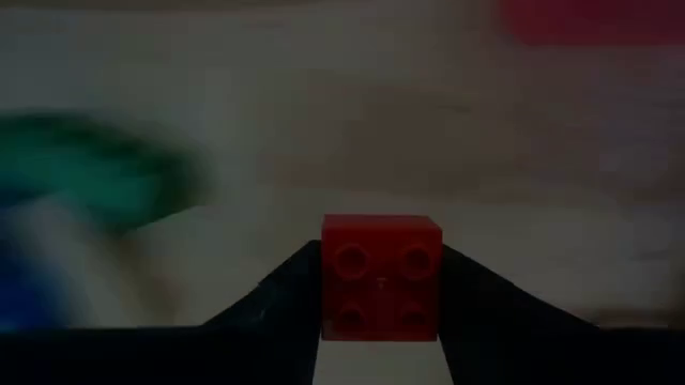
> depth of the red brick at (381, 275)
9.2 cm
> depth of pixel (627, 265)
13.5 cm
> depth of pixel (55, 309)
15.0 cm
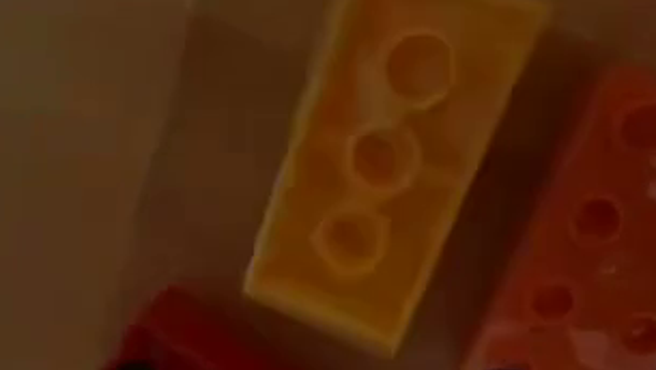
> depth of the yellow brick at (394, 147)
12.6 cm
> depth of the orange brick at (631, 244)
12.3 cm
> depth of pixel (82, 134)
15.7 cm
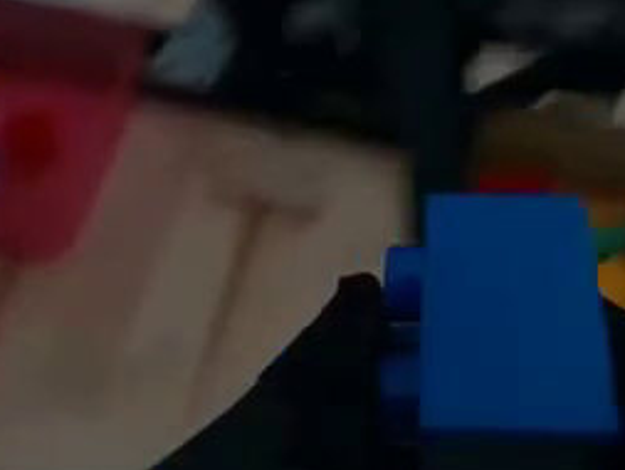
> depth of the blue brick at (492, 327)
8.1 cm
> depth of pixel (463, 285)
8.6 cm
> depth of pixel (238, 216)
57.5 cm
